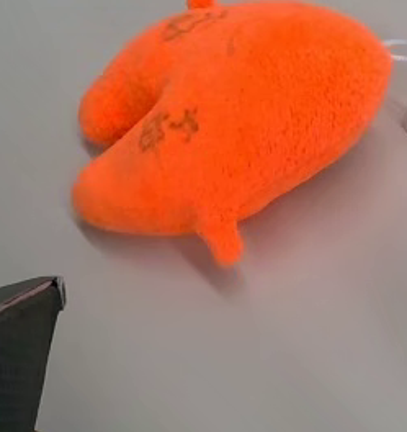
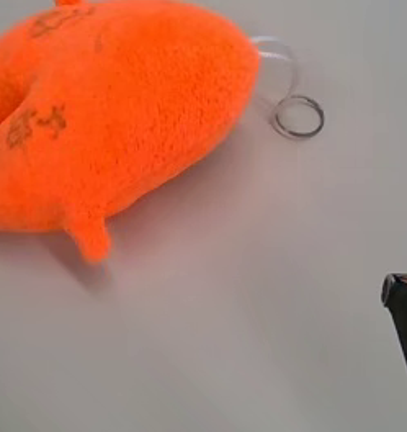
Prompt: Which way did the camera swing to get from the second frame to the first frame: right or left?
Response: Left

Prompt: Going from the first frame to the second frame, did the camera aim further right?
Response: Yes

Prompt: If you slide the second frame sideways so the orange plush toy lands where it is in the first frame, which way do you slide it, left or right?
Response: Right

